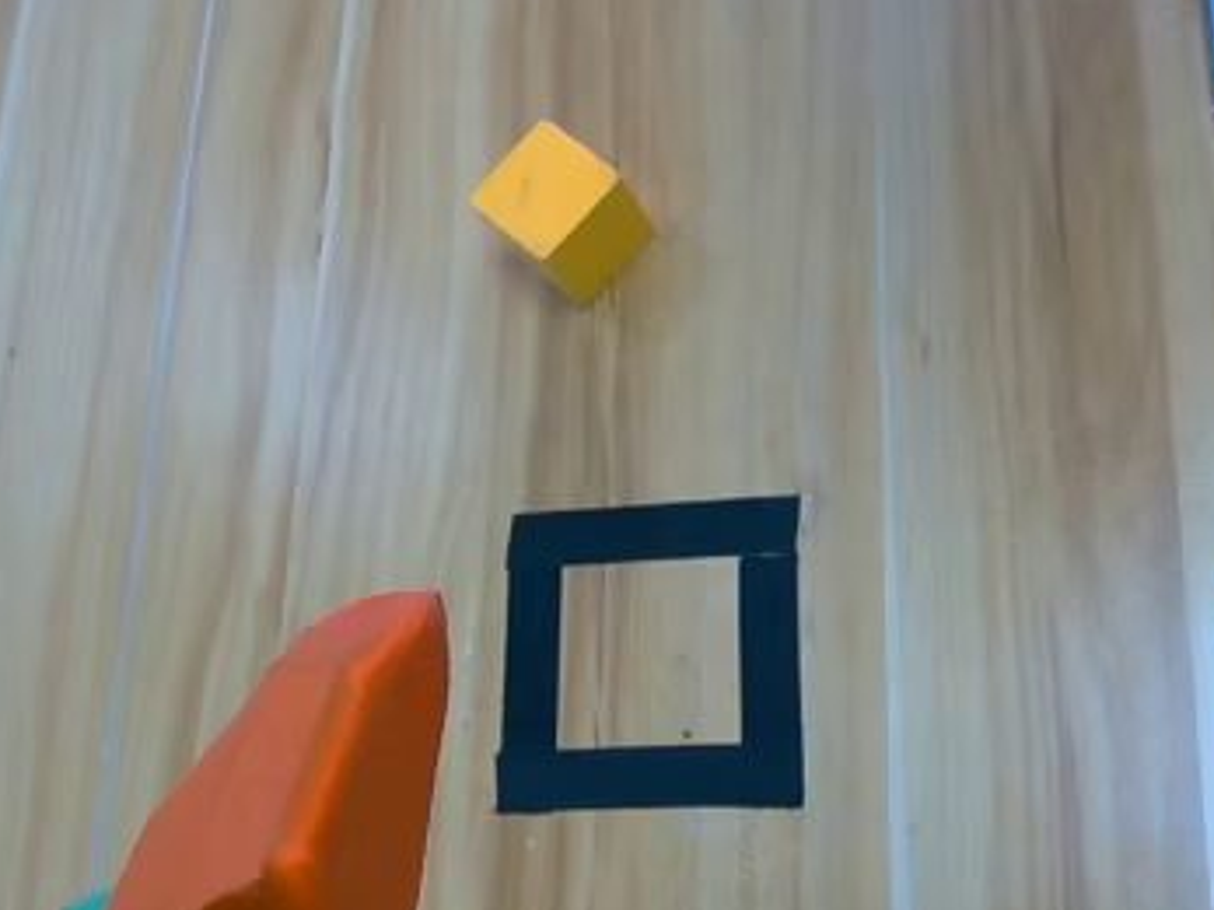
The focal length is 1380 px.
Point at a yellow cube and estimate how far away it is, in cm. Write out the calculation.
Location: (558, 201)
Edge pixels: (511, 156), (625, 264)
Size in the image = sqrt((625 - 511)^2 + (264 - 156)^2) = 157 px
True size: about 5.3 cm
Distance = focal length * true size / size in the image = 1380 * 5.3 / 157 = 46.6 cm
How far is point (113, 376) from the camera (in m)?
0.542
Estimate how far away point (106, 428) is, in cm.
53.5
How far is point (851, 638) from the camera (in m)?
0.437
